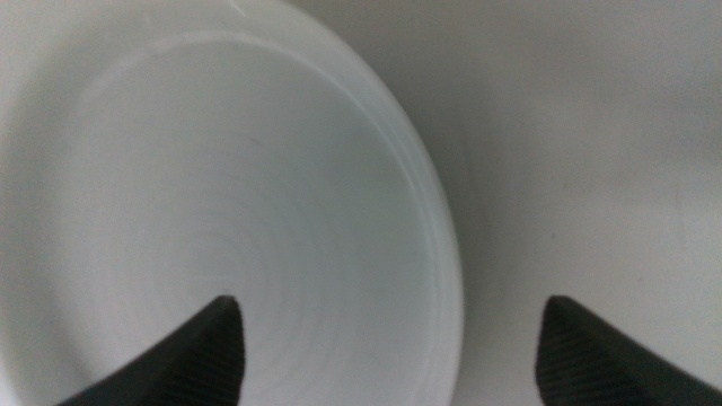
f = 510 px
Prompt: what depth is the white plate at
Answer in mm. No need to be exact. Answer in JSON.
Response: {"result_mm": 192}

